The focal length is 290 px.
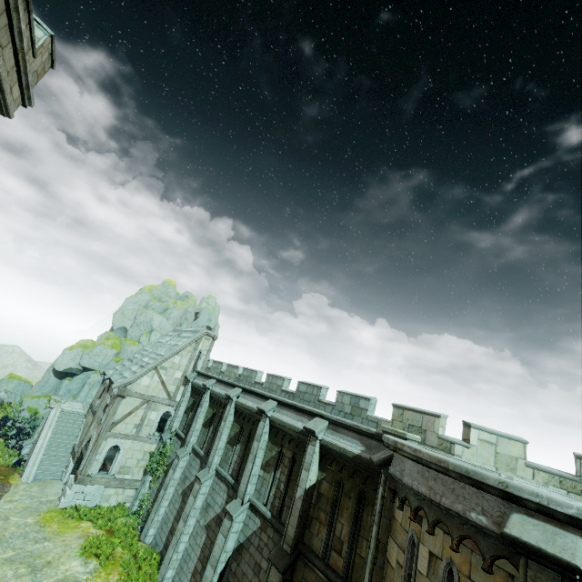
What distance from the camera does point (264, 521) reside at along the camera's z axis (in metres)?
12.3

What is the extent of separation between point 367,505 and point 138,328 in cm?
3498

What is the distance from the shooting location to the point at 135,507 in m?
20.0

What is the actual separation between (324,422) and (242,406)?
21.0 feet

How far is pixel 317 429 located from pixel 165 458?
49.4 feet

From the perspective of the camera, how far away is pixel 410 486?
655 centimetres

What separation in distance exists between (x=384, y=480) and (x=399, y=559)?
5.09 feet

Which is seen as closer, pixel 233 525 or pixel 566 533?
pixel 566 533

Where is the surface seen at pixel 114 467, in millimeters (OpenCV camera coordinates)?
(-12251, 12251, 20156)

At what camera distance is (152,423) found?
71.8 feet

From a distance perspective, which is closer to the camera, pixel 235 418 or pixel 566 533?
pixel 566 533

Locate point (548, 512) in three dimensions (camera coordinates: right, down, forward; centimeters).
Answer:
(393, 338, 444)

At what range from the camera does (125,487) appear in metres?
20.3

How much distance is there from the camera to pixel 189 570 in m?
13.9

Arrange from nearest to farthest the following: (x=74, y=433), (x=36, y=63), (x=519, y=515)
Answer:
(x=519, y=515) → (x=36, y=63) → (x=74, y=433)

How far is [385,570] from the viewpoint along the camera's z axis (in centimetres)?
701

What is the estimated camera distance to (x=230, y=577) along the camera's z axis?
12086mm

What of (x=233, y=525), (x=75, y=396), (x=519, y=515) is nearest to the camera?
(x=519, y=515)

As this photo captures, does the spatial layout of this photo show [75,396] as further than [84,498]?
Yes

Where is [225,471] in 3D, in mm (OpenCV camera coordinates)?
(-3568, 9770, 15750)

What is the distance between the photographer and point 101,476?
19594mm

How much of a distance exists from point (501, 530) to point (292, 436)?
31.9 ft

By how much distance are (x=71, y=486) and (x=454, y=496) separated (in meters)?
23.3
